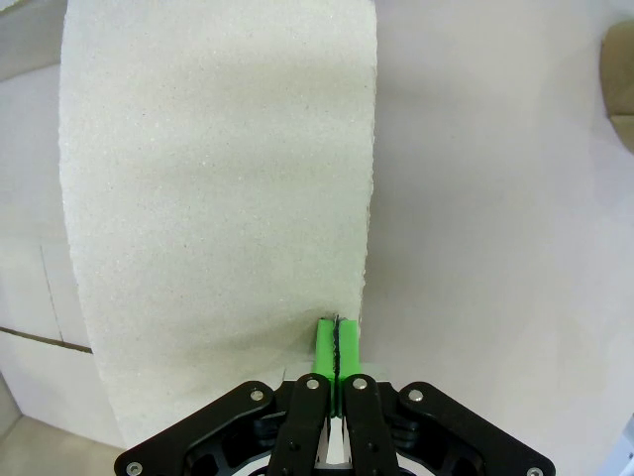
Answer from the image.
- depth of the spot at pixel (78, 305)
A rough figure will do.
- ~23 cm
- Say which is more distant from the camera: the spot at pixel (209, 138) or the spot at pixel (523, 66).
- The spot at pixel (523, 66)
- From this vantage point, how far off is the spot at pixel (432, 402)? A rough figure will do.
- ~9 cm
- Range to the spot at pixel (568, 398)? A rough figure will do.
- ~25 cm
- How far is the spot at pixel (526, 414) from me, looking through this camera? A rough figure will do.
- ~26 cm
